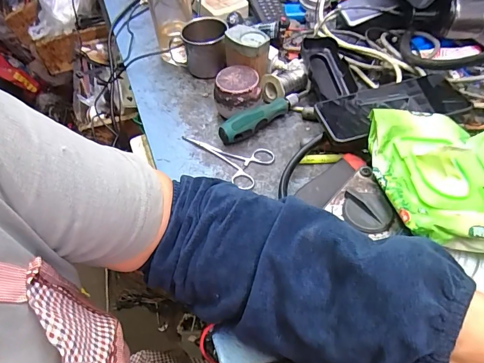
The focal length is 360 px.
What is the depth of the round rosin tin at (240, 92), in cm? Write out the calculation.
Edge pixels: (229, 66), (229, 118)
Actual size ≈ 6.9 cm
Apparent size = 118 − 66 = 52 px
Distance from the camera = focal length × actual size ÷ apparent size = 360 × 6.9 ÷ 52 = 47.8 cm
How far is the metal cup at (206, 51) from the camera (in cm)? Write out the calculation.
Edge pixels: (203, 17), (203, 79)
Actual size ≈ 9.6 cm
Apparent size = 79 − 17 = 62 px
Distance from the camera = focal length × actual size ÷ apparent size = 360 × 9.6 ÷ 62 = 55.7 cm
